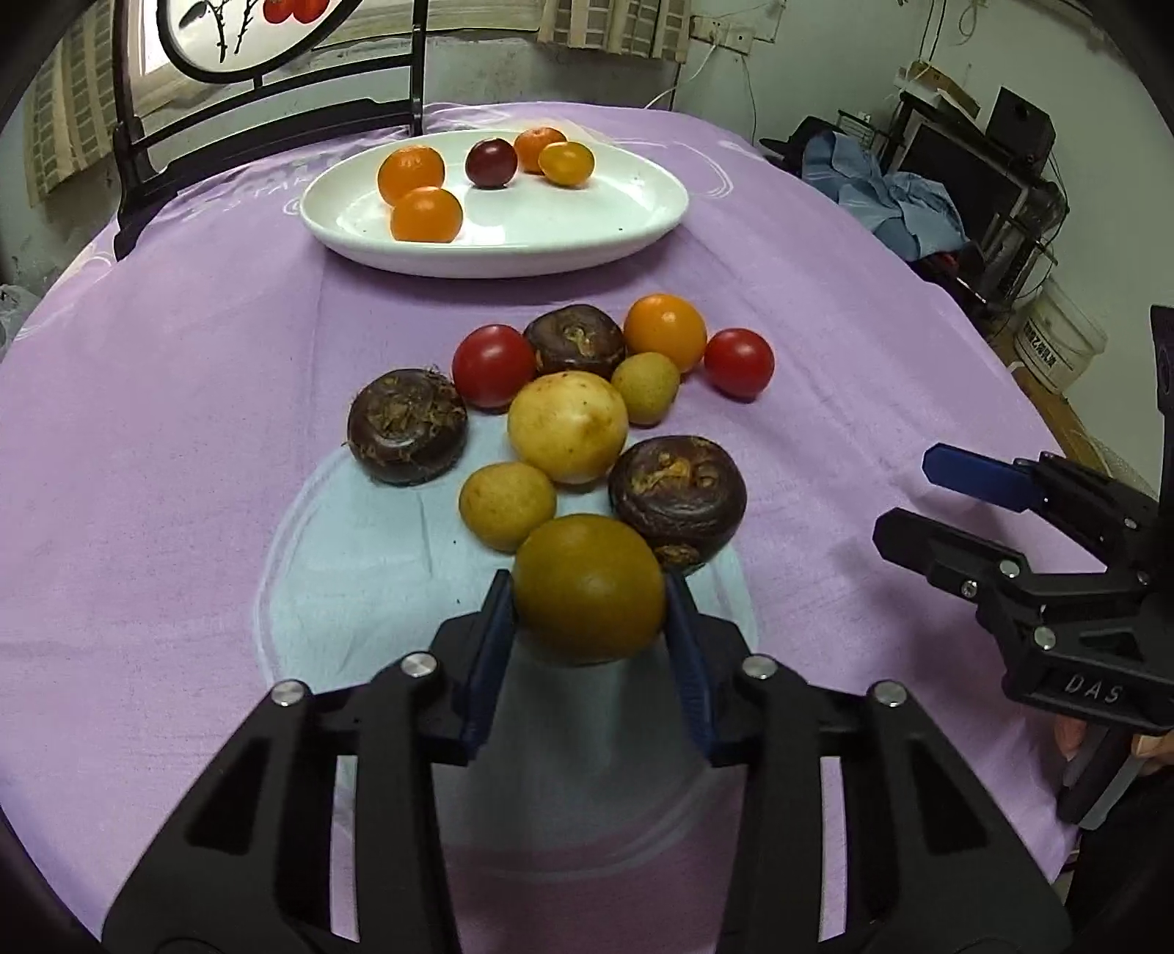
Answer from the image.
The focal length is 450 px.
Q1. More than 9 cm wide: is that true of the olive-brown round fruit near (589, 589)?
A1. no

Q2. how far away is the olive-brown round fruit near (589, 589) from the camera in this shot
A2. around 9.9 cm

